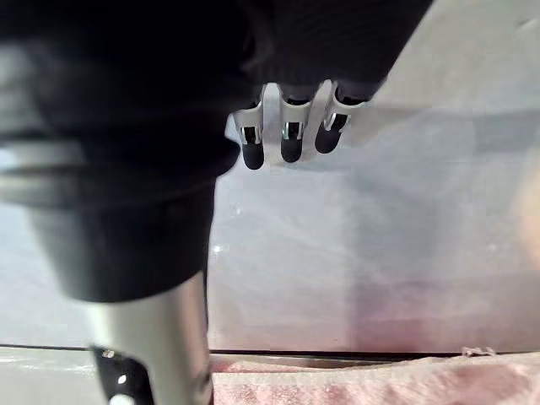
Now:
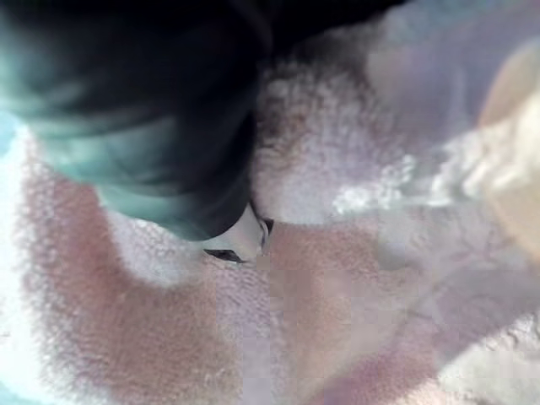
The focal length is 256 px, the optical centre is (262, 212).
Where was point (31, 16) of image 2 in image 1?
on the gripper
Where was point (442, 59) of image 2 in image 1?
out of view
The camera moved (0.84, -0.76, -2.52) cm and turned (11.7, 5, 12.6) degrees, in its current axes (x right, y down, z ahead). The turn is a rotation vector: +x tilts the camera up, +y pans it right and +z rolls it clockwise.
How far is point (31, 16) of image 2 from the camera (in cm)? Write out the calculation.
In image 1: it moves with the camera, so can't triangulate
Depth ~ 3.2 cm
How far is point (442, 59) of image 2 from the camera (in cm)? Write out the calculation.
In image 1: out of view, so can't triangulate
Depth ~ 7.9 cm
